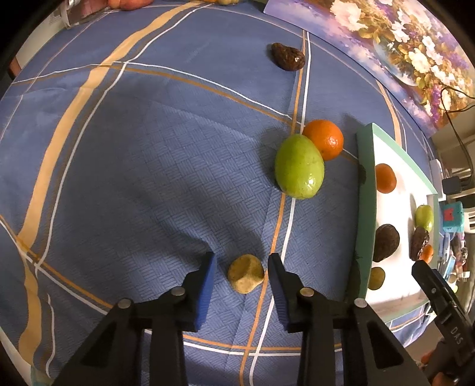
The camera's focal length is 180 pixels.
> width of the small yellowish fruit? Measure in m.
approx. 0.025 m
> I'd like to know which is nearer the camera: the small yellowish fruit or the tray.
the small yellowish fruit
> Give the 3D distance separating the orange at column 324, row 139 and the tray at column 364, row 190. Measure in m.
approx. 0.075 m
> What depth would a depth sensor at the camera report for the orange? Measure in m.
approx. 0.126 m
